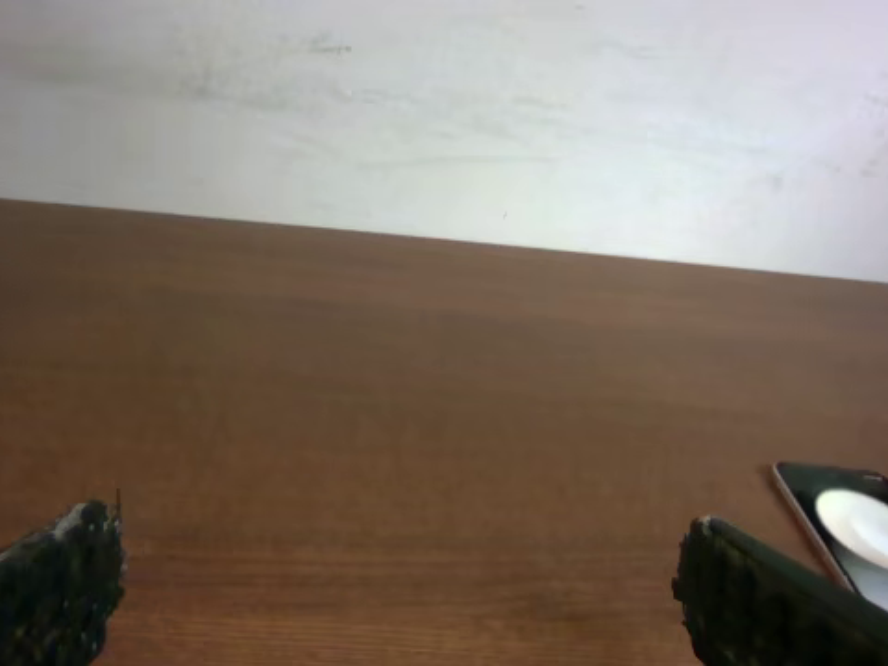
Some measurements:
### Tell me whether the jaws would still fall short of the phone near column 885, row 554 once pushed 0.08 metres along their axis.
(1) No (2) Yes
2

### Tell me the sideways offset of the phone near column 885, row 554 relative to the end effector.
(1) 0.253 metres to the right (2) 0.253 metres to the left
1

